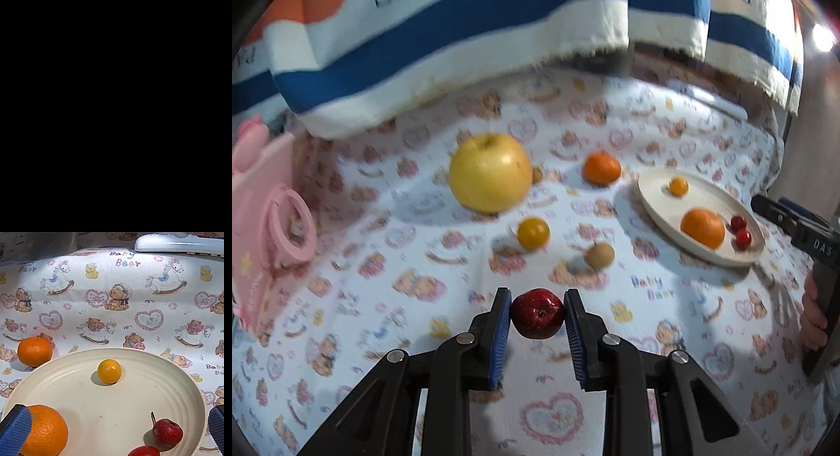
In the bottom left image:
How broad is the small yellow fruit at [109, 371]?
28 mm

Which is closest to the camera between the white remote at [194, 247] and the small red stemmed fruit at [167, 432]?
the small red stemmed fruit

